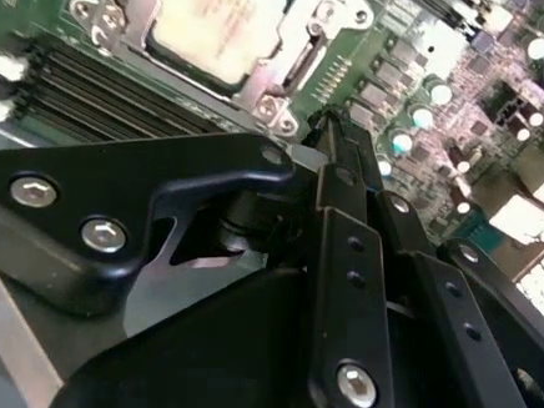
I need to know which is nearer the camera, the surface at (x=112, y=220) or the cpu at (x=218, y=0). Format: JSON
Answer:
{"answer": "surface at (x=112, y=220)"}
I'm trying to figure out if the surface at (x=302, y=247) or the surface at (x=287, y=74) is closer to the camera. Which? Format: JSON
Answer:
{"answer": "surface at (x=302, y=247)"}
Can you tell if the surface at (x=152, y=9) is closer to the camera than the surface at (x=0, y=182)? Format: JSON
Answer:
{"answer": false}
